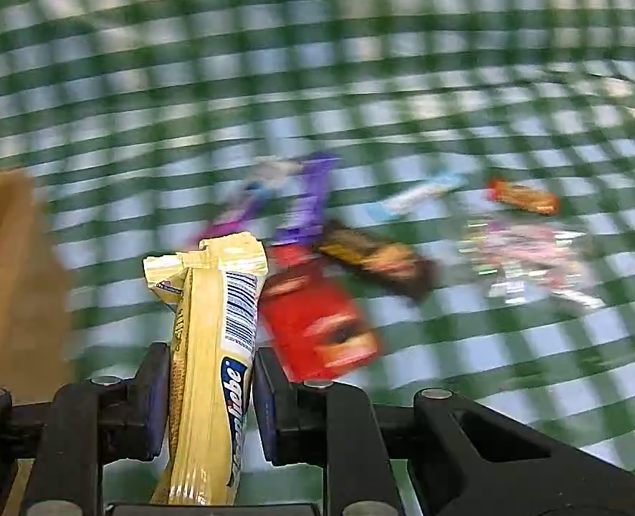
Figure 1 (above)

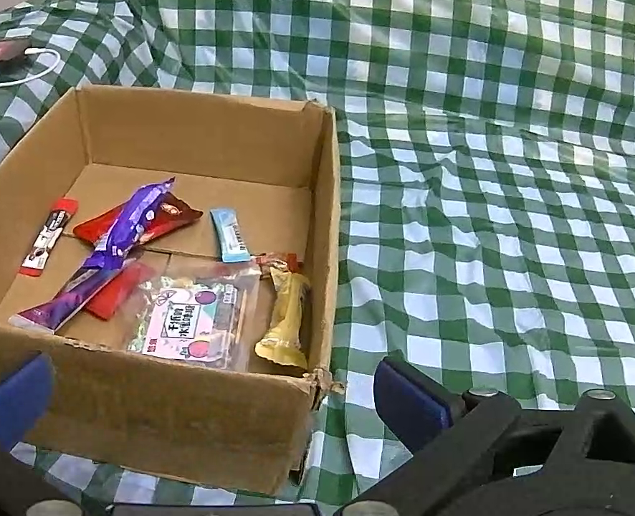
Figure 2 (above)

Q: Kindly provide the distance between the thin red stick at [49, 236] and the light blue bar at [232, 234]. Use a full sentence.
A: The distance from the thin red stick at [49, 236] to the light blue bar at [232, 234] is 17.8 cm.
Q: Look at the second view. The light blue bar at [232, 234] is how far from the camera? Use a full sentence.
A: The light blue bar at [232, 234] has a depth from the camera of 49.5 cm.
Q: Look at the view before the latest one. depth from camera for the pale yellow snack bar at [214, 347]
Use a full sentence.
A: Measured from the camera, the pale yellow snack bar at [214, 347] is 13.2 cm away.
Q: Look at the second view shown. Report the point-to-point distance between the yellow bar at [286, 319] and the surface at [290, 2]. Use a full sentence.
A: The distance separating the yellow bar at [286, 319] and the surface at [290, 2] is roughly 53.9 cm.
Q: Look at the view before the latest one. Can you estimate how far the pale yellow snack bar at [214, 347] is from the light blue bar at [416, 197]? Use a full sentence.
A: Taking depth into account, the light blue bar at [416, 197] and the pale yellow snack bar at [214, 347] are 42.9 cm apart.
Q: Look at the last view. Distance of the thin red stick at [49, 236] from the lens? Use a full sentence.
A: The thin red stick at [49, 236] sits 47.0 cm from the camera.
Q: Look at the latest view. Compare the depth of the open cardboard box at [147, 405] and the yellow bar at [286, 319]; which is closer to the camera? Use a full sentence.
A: The nearer to the camera, of the open cardboard box at [147, 405] and the yellow bar at [286, 319], is the open cardboard box.
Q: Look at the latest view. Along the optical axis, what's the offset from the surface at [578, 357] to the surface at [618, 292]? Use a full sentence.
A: The offset in depth of the surface at [618, 292] relative to the surface at [578, 357] is 8.0 cm.
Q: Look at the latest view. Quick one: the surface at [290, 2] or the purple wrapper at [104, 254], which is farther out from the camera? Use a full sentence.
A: Of the purple wrapper at [104, 254] and the surface at [290, 2], the more distant from the viewpoint is the surface at [290, 2].
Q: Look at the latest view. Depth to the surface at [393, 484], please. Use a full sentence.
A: The surface at [393, 484] is at a depth of 6.8 cm.
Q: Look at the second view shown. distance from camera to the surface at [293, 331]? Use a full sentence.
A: The z-distance from the camera to the surface at [293, 331] is 39.2 cm.
